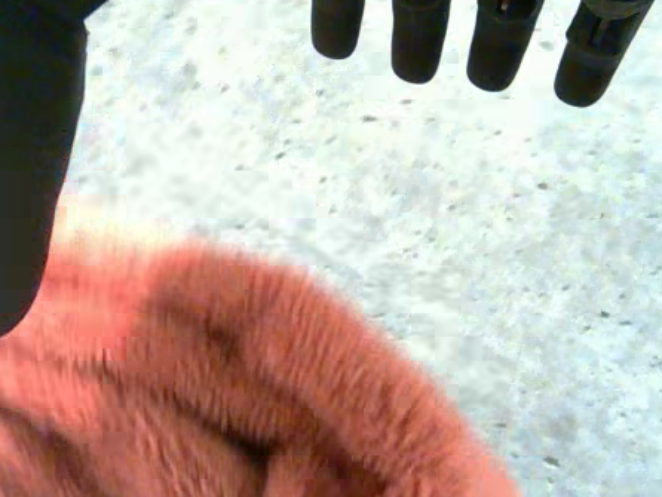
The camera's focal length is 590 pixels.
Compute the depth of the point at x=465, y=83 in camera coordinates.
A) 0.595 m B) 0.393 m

A

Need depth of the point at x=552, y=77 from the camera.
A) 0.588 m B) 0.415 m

A

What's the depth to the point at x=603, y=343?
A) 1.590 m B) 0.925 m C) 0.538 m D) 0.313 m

C

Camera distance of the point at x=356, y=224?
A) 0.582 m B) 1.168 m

A

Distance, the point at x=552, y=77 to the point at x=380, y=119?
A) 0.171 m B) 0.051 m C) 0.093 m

A

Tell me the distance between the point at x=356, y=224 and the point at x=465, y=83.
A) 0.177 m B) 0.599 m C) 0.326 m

A

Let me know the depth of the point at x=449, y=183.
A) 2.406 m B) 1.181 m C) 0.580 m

C

